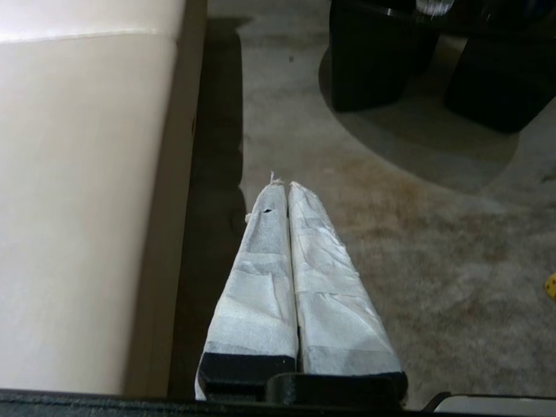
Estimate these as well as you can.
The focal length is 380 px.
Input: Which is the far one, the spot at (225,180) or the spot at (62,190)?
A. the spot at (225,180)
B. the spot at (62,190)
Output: A
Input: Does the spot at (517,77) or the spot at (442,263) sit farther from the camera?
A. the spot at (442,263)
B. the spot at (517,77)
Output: B
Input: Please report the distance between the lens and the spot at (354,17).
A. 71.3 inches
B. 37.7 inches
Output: B
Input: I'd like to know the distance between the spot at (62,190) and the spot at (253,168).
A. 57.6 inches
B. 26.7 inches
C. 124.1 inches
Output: B
